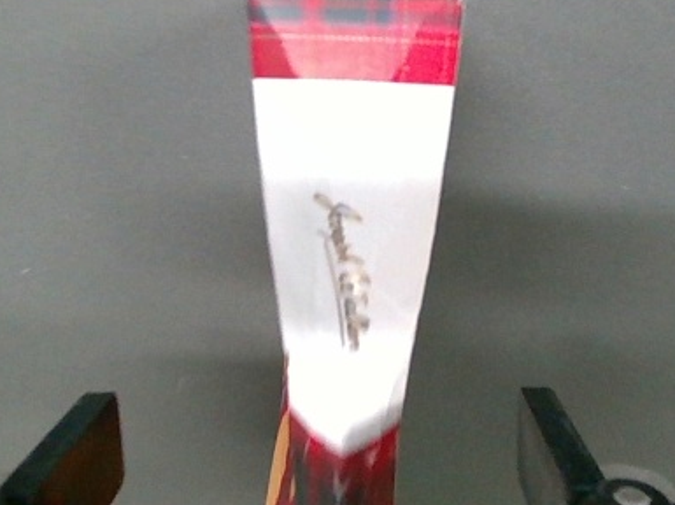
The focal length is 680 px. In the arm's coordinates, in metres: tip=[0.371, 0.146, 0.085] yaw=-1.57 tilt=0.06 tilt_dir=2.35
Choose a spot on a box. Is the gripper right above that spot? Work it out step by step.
Box: pixel (356, 206)
Where the gripper would land: (313, 397)
Gap right in the picture ≈ 0.012 m
Gap up in the picture ≈ 0.053 m
Picture right, in the arm's axes = (cos(yaw), sin(yaw)) = (cos(-1.57), sin(-1.57)) = (0.001, -1.000)
Picture up, in the arm's axes = (-sin(yaw), cos(yaw)) = (1.000, 0.001)
Move = gap right × picture right + gap up × picture up = 0.012 × (0.001, -1.000) + 0.053 × (1.000, 0.001) = (0.053, -0.012) m
Target = tip + move = (0.371, 0.146) + (0.053, -0.012) = (0.424, 0.134) m
Distance to move = √(0.053² + (-0.012)²) = 0.054 m
Lined up (within 0.02 m)? 0.054 ≥ 0.02, so no
